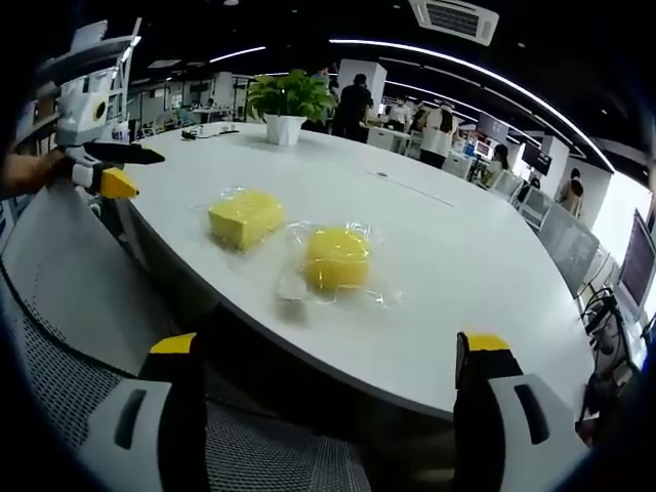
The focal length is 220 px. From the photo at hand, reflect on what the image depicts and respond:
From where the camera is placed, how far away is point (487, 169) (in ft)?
6.912

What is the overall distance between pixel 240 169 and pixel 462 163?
313.6 cm

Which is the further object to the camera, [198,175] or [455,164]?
[455,164]

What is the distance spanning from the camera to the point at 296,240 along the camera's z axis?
11.95 inches

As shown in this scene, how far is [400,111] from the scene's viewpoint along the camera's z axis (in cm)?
357.5

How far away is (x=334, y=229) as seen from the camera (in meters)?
0.270

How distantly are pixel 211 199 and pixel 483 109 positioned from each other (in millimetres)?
6997

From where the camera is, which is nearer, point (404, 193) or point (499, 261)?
point (499, 261)

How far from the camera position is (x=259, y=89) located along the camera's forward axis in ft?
2.149

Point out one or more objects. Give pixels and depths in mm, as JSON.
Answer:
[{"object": "potted plant", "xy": [285, 107], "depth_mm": 693}, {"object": "desk", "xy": [461, 276], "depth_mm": 294}, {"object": "round block", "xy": [335, 256], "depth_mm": 227}, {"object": "white table", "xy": [492, 286], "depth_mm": 283}, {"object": "square block", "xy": [246, 216], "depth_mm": 259}]

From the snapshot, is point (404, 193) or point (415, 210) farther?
point (404, 193)

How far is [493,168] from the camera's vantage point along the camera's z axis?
204.7cm

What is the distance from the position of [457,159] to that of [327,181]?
9.656 ft

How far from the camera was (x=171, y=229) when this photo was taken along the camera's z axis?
27.5cm

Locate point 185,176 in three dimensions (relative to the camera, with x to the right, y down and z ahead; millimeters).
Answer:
(-373, -169, 447)

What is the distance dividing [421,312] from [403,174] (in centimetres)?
59.8

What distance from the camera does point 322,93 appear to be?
710 mm

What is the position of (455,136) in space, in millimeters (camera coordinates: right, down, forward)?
(1620, -1366, 2203)
